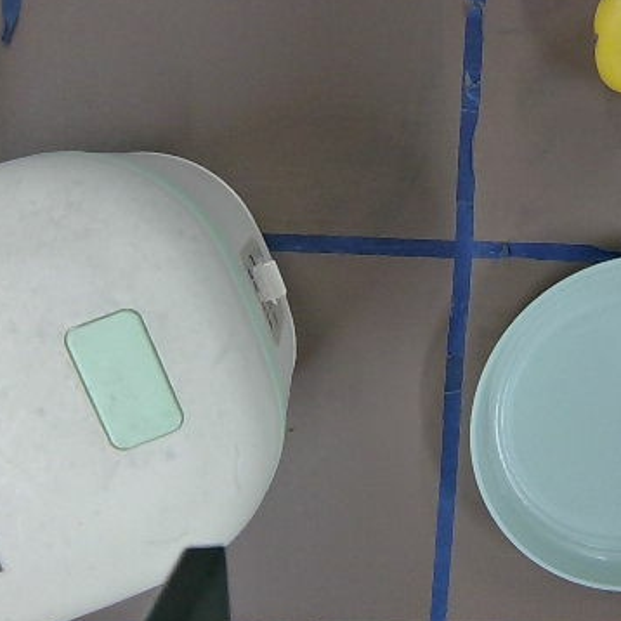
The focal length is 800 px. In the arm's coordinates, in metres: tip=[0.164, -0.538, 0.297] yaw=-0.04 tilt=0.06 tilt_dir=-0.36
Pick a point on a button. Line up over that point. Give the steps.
Button: at (124, 379)
Spot straight below the gripper: (402, 311)
Gap right in the image ≈ -0.101 m
Gap up in the image ≈ 0.012 m (measured in the arm's xy plane; from this camera angle, the point appears below the landing spot)
Image right, in the arm's axes = (cos(yaw), sin(yaw)) = (cos(-0.04), sin(-0.04)) = (0.999, -0.040)
Image up, in the arm's axes = (-sin(yaw), cos(yaw)) = (0.040, 0.999)
Move = gap right * image right + gap up * image up = -0.101 * (0.999, -0.040) + 0.012 * (0.040, 0.999) = (-0.100, 0.016) m
Target = tip + move = (0.164, -0.538) + (-0.100, 0.016) = (0.064, -0.522) m
Length of the move = sqrt((-0.100)^2 + 0.016^2) = 0.101 m
Lined up before moving (within 0.02 m)? 0.101 >= 0.02, so no
